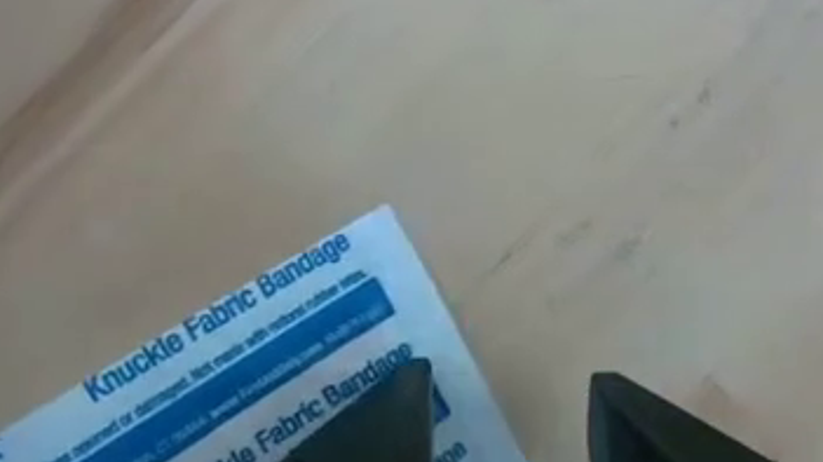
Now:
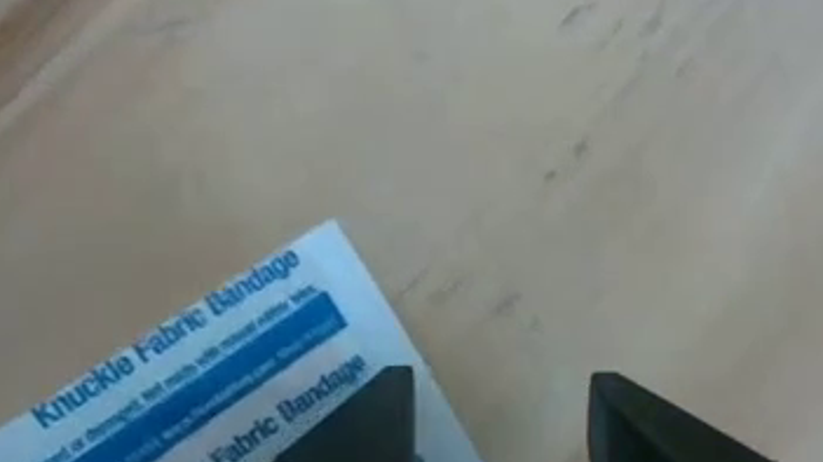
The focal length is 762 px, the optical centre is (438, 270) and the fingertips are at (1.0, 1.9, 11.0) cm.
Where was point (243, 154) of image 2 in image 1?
[349, 112]
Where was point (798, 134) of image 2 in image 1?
out of view
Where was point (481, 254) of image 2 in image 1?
[576, 214]
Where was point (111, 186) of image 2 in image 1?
[219, 143]
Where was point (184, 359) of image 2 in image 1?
[233, 339]
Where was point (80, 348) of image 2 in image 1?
[142, 322]
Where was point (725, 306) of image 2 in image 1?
out of view
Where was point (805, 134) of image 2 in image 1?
out of view
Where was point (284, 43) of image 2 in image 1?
out of view
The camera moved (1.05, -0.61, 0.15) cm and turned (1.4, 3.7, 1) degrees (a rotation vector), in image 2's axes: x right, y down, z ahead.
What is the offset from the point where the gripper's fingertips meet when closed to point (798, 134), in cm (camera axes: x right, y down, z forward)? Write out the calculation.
Match in image 1: out of view, so can't triangulate
Estimated depth ≈ 14.2 cm
Right of the camera = (x - centre x) × depth / focal length = (798 - 438) × 14.2 / 762 = 6.7 cm
Down from the camera = (y - centre y) × depth / focal length = (134 - 270) × 14.2 / 762 = -2.5 cm
From the fingertips = (right, down, depth) - fingertips = (6.7, -2.5, 14.2) - (1.0, 1.9, 11.0) = (5.7, -4.4, 3.2) cm
Between the fingers? no
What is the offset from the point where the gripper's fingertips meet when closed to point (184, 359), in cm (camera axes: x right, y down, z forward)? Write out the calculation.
Match in image 1: (233, 339)
Lens distortion: small
Without the rotation = (233, 339) rotated by (-1.4, -3.7, -1) degrees = (180, 363)
Shift in x = 180 - 184 = -4 px, too small to triangulate
Estimated depth ≈ 10.1 cm
Right of the camera = (x - centre x) × depth / focal length = (184 - 438) × 10.1 / 762 = -3.4 cm
Down from the camera = (y - centre y) × depth / focal length = (359 - 270) × 10.1 / 762 = 1.2 cm
From the fingertips = (right, down, depth) - fingertips = (-3.4, 1.2, 10.1) - (1.0, 1.9, 11.0) = (-4.4, -0.7, -0.9) cm
Between the fingers? maybe
